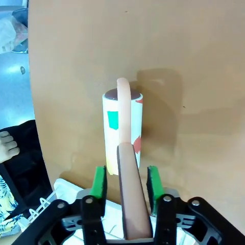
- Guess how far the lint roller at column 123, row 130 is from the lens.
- About 17.9 centimetres
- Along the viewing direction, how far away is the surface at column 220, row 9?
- About 14.4 centimetres
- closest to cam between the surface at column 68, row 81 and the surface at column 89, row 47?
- The surface at column 89, row 47
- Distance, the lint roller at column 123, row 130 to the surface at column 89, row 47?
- About 12.8 centimetres
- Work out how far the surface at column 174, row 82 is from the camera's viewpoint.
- About 20.2 centimetres
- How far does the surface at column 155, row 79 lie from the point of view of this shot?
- About 21.1 centimetres
